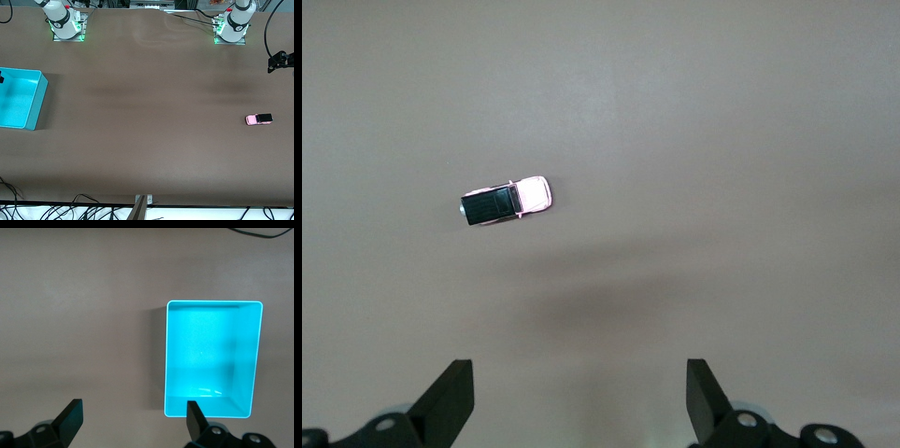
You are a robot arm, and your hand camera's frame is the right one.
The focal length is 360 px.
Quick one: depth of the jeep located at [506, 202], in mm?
527

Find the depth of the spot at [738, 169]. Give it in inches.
22.1

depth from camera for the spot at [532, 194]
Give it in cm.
54.0

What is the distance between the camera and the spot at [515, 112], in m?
0.542

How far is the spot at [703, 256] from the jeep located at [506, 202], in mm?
321

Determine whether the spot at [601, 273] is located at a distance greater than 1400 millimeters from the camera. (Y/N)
N.

